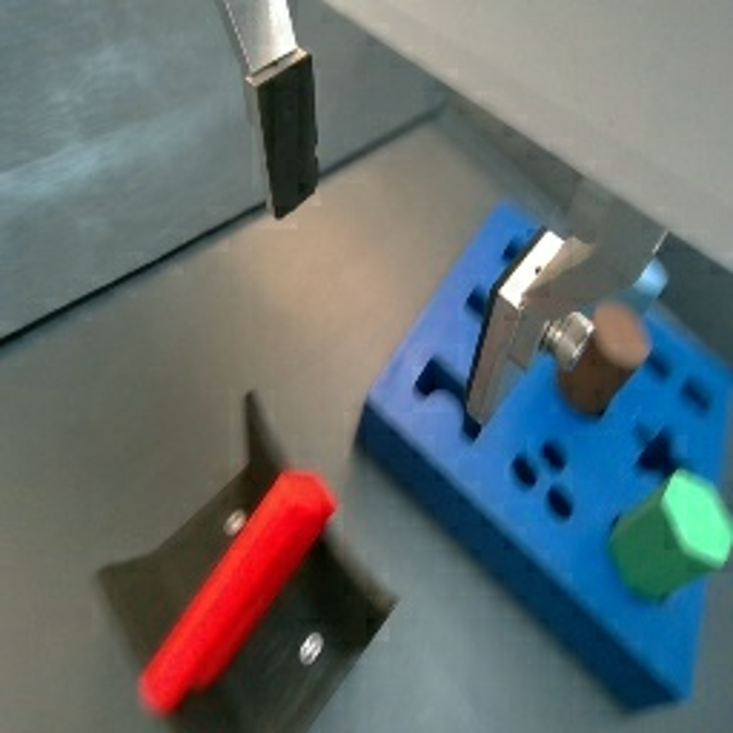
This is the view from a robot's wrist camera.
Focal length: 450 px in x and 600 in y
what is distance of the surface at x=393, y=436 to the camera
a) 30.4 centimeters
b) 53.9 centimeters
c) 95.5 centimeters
a) 30.4 centimeters
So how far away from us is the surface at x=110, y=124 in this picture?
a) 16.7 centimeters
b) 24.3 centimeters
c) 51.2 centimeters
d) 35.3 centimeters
d) 35.3 centimeters
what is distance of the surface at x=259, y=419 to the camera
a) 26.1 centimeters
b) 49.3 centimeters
a) 26.1 centimeters
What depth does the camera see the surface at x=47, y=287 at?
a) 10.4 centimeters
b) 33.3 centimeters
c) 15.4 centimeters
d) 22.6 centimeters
b) 33.3 centimeters
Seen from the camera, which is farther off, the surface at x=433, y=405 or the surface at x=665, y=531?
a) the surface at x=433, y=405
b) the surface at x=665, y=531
a) the surface at x=433, y=405
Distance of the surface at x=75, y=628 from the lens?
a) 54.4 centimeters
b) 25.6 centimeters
b) 25.6 centimeters
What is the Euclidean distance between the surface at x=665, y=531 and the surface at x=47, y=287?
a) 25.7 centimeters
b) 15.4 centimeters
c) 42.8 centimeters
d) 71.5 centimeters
c) 42.8 centimeters
